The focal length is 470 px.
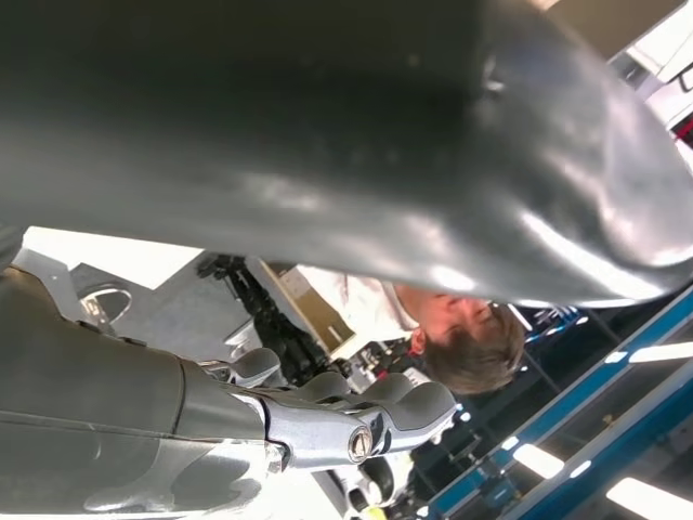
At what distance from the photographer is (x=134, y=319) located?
7.824 feet

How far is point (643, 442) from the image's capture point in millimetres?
3384

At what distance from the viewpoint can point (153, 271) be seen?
67.3cm

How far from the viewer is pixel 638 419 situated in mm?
3356

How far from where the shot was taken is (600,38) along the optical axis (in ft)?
1.39
